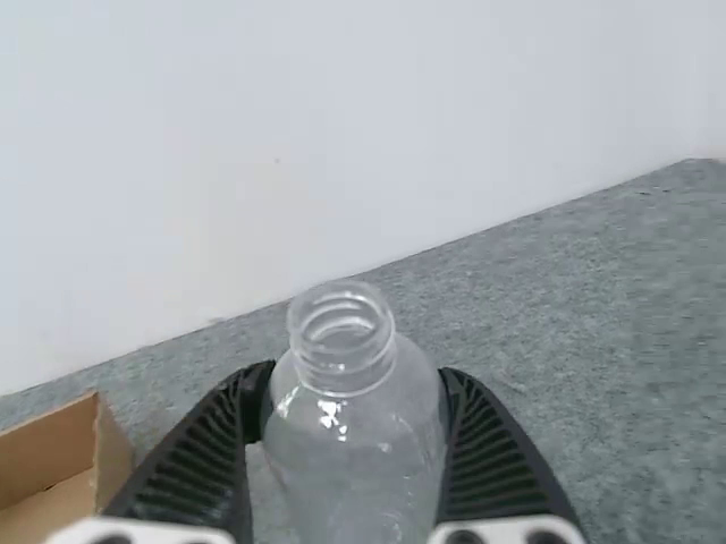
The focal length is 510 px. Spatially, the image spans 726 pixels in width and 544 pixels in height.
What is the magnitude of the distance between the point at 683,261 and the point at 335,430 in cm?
39.5

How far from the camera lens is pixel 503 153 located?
19.74 inches

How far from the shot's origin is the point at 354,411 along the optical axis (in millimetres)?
110

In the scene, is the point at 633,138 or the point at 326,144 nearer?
the point at 326,144

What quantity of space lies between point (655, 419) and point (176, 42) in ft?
1.36

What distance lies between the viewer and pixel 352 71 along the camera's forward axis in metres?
0.43

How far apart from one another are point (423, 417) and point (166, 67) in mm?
382

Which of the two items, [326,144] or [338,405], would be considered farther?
[326,144]

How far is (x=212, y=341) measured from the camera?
46.7 centimetres

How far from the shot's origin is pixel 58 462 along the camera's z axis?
33.9 cm

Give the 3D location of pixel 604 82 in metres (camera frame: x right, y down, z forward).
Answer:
(0.222, -0.184, 0.495)

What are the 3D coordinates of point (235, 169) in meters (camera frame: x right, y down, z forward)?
(-0.119, -0.089, 0.441)

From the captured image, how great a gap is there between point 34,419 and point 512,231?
0.43 metres

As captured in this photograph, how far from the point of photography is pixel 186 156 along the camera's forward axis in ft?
1.40

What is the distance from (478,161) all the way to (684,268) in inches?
7.90

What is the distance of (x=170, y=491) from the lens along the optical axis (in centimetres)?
8.3

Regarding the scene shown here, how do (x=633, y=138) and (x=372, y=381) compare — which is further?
(x=633, y=138)

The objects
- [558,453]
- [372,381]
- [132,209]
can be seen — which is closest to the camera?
[372,381]

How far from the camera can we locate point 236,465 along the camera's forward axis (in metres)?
0.09

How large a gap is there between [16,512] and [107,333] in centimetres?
17.4

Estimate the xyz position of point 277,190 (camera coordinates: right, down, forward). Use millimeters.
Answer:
(-86, -73, 458)

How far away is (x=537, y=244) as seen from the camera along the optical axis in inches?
19.13

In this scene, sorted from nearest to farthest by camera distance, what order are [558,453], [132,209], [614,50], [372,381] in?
[372,381] → [558,453] → [132,209] → [614,50]
